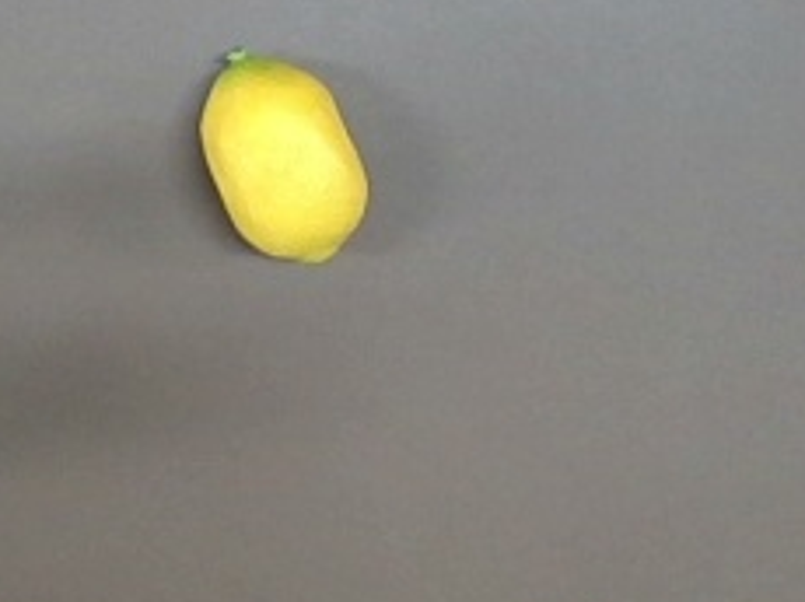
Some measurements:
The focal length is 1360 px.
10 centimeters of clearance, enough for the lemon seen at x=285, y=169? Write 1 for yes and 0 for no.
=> 1
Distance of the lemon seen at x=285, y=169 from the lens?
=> 52.8 centimeters
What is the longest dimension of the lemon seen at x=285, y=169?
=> 9.3 centimeters
